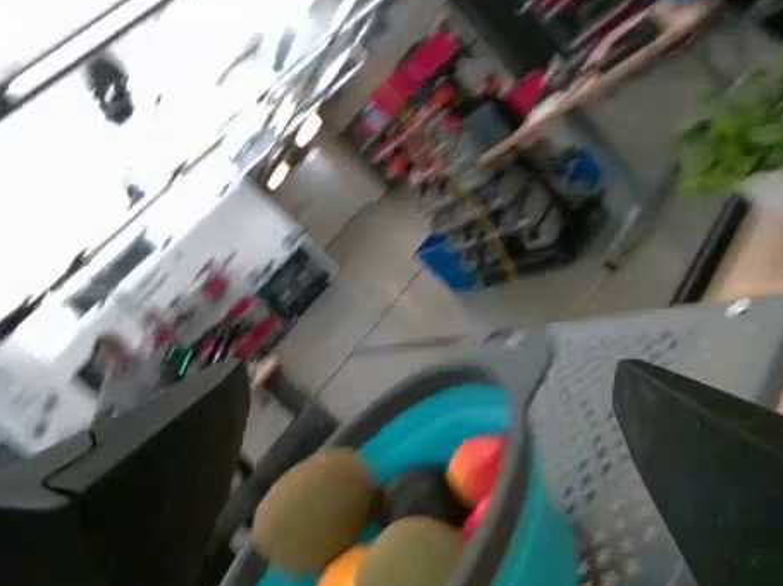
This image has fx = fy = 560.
Moving forward 30 cm along where it's aimed, does the hand stay short of the dark ball at 415,494? (Y/N)
N
Using the camera on my hand, how far up or down is the dark ball at 415,494 from where I point? Use centimeters. Digits only. Positive means down.
13.5
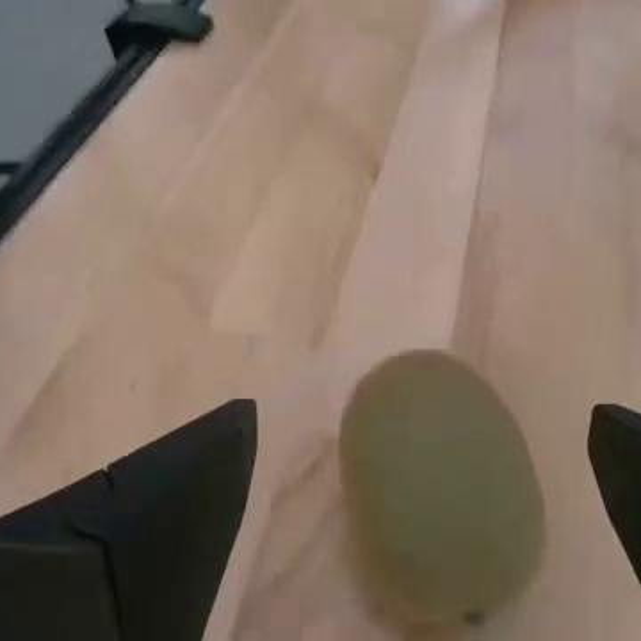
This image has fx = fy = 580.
Using the camera on my hand, how far up or down is the fruit from where I point? Use centimeters. Digits only. Count down as positive.
2.6
